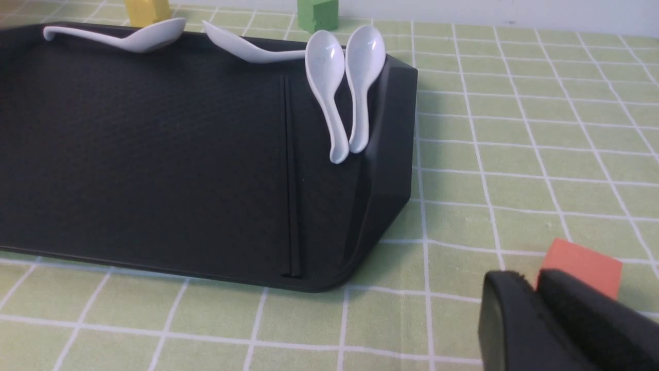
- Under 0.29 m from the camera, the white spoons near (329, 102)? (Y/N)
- N
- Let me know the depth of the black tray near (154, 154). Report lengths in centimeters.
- 36.3 cm, roughly.
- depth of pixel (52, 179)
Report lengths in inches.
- Around 13.4 in.
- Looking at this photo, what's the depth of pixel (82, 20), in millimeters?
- It's about 549 mm away.
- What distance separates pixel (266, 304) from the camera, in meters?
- Its depth is about 0.268 m.
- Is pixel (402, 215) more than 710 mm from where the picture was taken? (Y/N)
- N
